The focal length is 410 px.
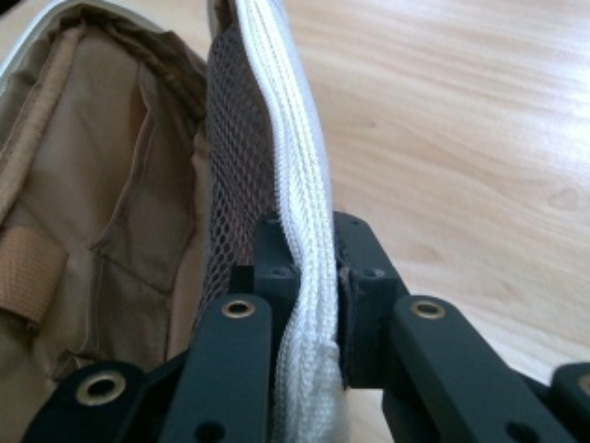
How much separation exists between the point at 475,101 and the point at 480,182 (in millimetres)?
59

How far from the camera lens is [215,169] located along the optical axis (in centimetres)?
15.8

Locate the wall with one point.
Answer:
(292,195)

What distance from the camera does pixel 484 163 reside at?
0.22 meters

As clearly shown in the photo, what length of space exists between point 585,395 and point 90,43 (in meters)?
0.18

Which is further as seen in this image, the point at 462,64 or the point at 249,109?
the point at 462,64

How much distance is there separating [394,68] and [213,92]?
0.15m

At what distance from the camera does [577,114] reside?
8.99 inches

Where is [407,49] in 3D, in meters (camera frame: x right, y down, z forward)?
(0.076, -0.116, 0.277)

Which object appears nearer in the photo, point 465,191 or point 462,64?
point 465,191

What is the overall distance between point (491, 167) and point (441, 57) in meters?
0.09

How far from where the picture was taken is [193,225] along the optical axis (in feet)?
0.67

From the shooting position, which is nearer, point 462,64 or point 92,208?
point 92,208

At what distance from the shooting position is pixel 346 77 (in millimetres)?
272

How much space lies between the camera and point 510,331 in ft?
0.58

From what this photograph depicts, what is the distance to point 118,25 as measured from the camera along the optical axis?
17.1 cm

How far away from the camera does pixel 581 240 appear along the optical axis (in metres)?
0.19

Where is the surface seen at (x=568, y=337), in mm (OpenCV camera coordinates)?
(113, 48, 172)
